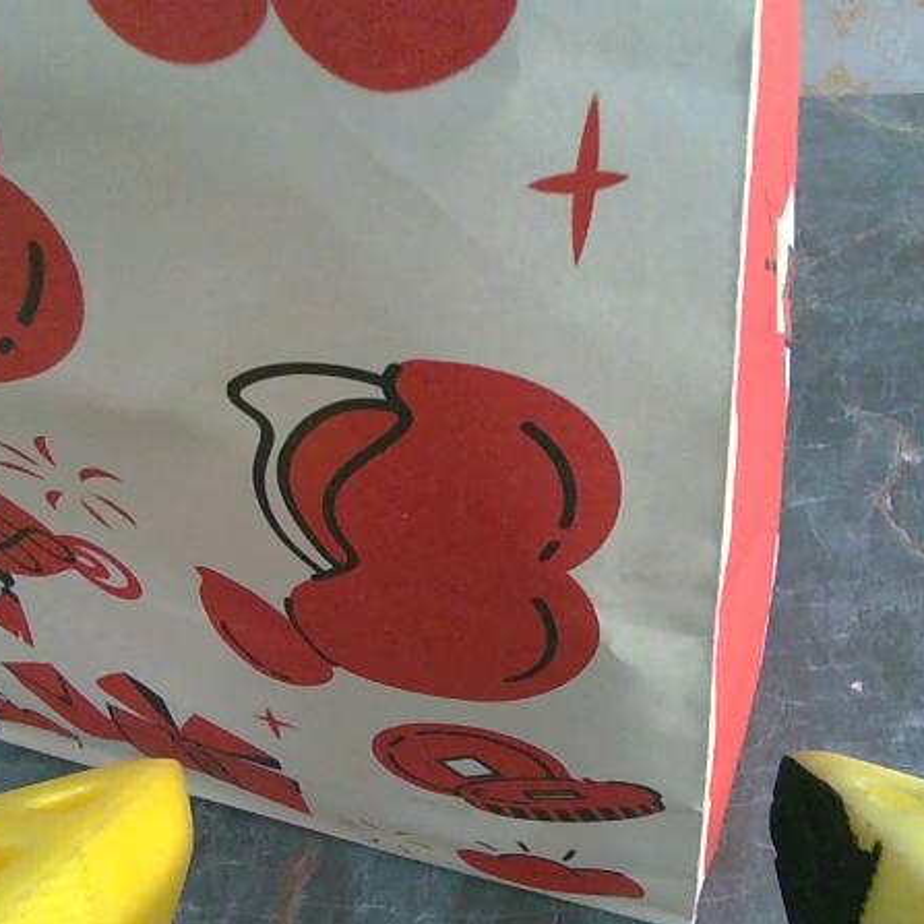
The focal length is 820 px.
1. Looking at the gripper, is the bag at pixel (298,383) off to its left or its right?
left
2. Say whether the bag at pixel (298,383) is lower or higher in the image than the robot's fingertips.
higher
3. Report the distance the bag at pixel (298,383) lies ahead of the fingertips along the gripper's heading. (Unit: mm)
21mm
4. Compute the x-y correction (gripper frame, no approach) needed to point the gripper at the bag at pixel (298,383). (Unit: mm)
left by 20mm; up by 43mm
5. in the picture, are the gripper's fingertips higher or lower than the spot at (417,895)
higher
